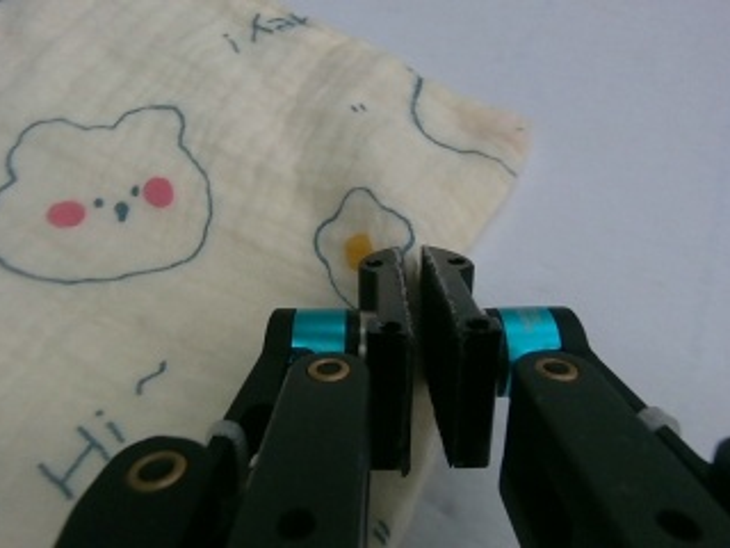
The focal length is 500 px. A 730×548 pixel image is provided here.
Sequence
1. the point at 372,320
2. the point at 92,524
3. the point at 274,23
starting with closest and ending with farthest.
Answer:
the point at 92,524 → the point at 372,320 → the point at 274,23

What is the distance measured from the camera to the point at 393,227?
12.6 cm

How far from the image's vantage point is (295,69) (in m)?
0.15

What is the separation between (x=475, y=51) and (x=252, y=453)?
145mm

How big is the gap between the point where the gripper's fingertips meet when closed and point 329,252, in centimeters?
2.2

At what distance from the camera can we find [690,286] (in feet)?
0.42

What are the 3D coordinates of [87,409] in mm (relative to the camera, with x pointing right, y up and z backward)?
(-55, -27, -97)

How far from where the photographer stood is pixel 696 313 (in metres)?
0.12

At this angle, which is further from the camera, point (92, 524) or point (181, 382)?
point (181, 382)

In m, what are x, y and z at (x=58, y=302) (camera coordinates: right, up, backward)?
(-0.067, -0.006, -0.107)

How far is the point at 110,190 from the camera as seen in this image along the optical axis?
122 millimetres

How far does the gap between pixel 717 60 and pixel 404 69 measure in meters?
0.12

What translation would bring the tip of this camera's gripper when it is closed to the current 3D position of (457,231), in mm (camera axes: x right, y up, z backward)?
(16, 17, -15)

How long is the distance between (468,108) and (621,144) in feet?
0.16

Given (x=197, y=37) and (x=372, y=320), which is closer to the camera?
(x=372, y=320)

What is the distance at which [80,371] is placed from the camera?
0.10m

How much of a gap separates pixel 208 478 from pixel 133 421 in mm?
52

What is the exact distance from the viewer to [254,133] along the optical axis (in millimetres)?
136

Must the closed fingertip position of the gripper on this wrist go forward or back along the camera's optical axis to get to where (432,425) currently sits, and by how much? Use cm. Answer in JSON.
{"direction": "back", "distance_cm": 2.4}

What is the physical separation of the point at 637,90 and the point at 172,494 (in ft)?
0.58

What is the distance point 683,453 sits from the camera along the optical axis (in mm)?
60

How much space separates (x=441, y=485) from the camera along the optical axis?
9.8 cm

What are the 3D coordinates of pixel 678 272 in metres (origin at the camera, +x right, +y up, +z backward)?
(0.082, 0.000, -0.130)

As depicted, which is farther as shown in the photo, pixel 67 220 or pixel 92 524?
pixel 67 220

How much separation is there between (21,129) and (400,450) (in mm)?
126

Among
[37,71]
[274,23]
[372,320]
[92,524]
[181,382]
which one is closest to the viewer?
[92,524]

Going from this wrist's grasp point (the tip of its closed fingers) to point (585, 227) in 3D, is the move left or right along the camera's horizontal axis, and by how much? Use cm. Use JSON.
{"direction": "right", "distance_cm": 5.1}
